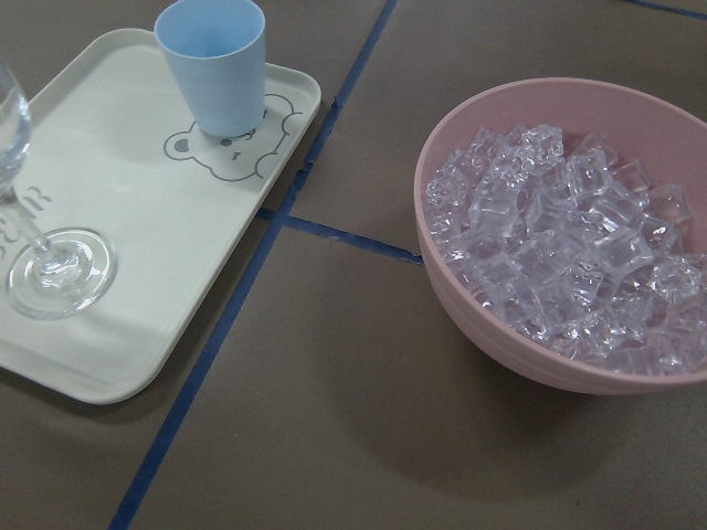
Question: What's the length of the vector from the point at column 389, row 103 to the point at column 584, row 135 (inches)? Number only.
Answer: 6.8

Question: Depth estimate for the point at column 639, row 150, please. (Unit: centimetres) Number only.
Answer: 33.0

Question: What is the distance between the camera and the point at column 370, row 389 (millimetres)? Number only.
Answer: 314

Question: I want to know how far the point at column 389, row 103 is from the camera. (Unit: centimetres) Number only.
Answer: 44.9

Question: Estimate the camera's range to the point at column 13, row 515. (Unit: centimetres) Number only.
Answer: 27.2

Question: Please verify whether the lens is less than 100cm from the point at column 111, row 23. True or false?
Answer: True

